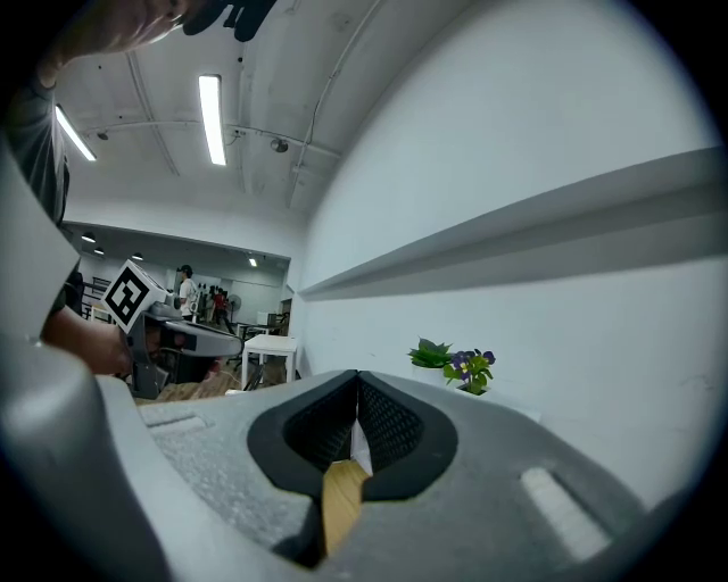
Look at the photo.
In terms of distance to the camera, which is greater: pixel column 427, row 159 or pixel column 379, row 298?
Pixel column 379, row 298
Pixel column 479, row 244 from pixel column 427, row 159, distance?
37.8 centimetres
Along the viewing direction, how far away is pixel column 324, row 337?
177.2 centimetres
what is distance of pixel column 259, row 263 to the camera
491.2 centimetres
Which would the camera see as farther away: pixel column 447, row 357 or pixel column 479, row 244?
Pixel column 479, row 244
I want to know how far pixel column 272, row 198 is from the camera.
292.7 centimetres
